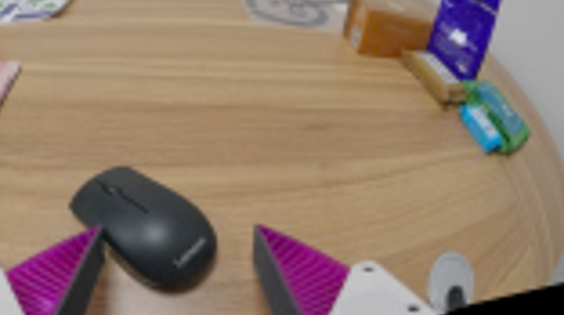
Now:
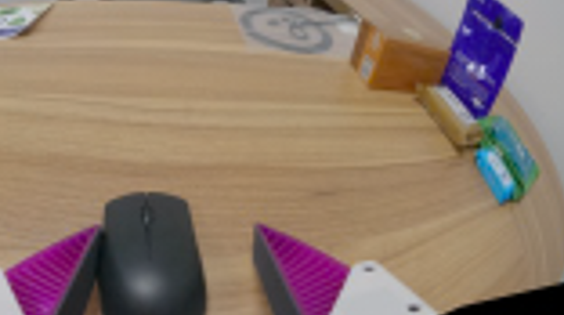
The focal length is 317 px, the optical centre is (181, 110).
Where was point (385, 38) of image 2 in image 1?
[369, 10]
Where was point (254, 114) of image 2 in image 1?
[258, 70]
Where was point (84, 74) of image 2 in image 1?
[115, 44]
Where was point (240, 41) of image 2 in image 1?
[245, 17]
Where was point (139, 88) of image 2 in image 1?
[162, 53]
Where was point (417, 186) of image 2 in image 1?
[400, 128]
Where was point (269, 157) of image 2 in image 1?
[270, 100]
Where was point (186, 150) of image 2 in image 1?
[203, 94]
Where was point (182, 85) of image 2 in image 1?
[197, 50]
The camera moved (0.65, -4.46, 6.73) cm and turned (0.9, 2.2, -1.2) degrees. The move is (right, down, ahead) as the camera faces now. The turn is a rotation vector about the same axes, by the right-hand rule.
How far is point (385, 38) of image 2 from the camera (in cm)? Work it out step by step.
Same point in image 1: (369, 10)
Lens distortion: too large to triangulate
Depth ≈ 32.8 cm
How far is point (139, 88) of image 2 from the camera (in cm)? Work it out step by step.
Same point in image 1: (162, 53)
Lens distortion: small
Corrected for the turn = (162, 53) rotated by (-0.9, -2.2, 1.2) degrees = (151, 57)
Shift in y = 57 - 88 = -31 px
Pixels from centre = 57 - 110 = -53 px
Depth = (focal length * move down - pixels from centre * move ahead) / shift = (317 * (-4.46) - (-53) * 6.73) / (-31) = (-1413.82 - (-356.69)) / (-31) = -1057.13 / (-31) = 34.1 cm
